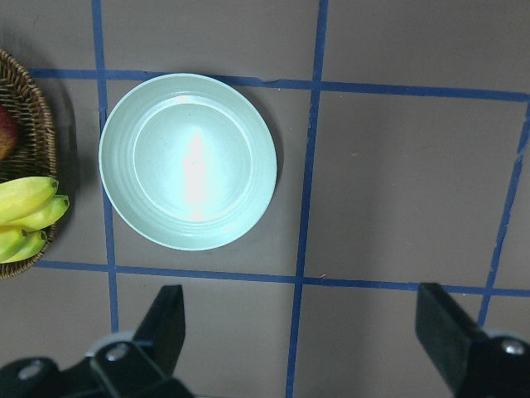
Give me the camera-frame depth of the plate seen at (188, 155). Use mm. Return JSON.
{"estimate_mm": 448}
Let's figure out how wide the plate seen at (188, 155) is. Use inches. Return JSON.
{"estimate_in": 8}
